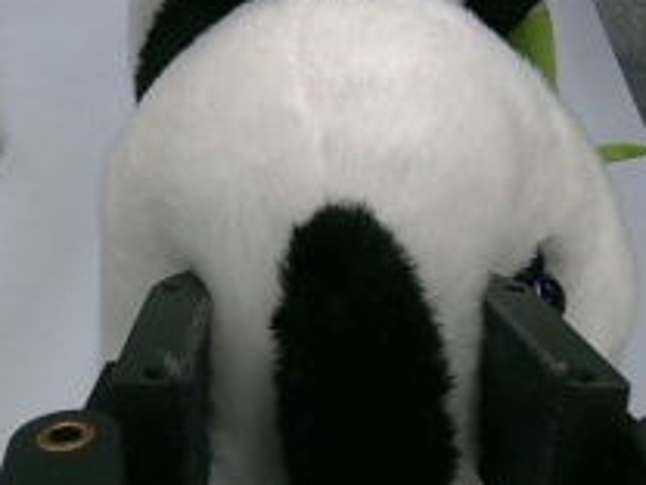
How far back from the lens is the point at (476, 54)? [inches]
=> About 4.0 in.
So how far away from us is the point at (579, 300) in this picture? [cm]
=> About 11.5 cm.
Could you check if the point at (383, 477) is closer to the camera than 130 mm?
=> Yes.
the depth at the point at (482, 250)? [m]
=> About 0.095 m.
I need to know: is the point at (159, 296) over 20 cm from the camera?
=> No.
